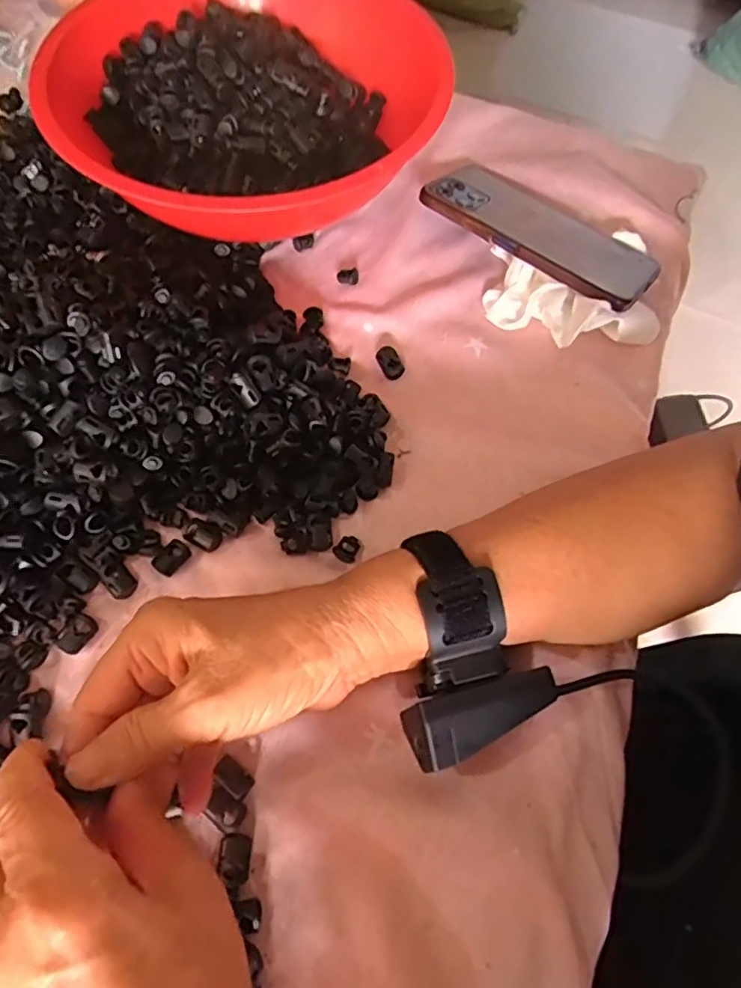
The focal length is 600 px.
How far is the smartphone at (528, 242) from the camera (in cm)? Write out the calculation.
Edges: (438, 177), (645, 293)
True span parallel to the image plane ≈ 16.4 cm
Apparent span = √((645 − 438)² + (293 − 177)²) = 237 px
Depth = focal length × true span ÷ apparent span = 600 × 16.4 ÷ 237 = 41.5 cm
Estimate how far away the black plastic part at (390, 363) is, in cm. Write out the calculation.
Edges: (381, 347), (398, 379)
True span parallel to the image plane ≈ 2.3 cm
Apparent span = √((398 − 381)² + (379 − 347)²) = 36 px
Depth = focal length × true span ÷ apparent span = 600 × 2.3 ÷ 36 = 38.3 cm
